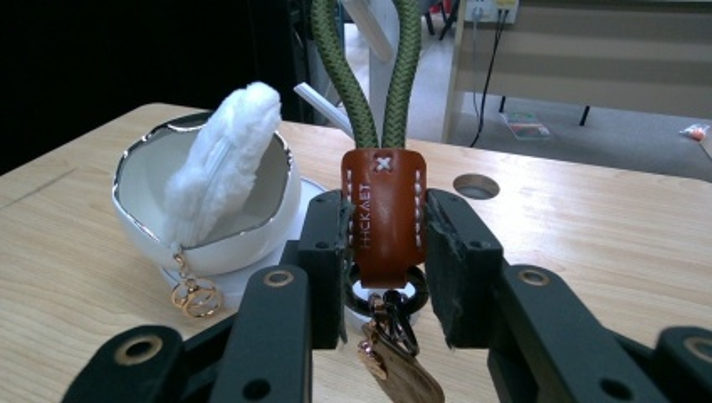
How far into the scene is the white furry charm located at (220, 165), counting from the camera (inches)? 8.5
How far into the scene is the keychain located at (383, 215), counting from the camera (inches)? 3.8
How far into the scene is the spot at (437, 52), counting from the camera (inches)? 107.1
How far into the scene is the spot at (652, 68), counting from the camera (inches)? 47.7
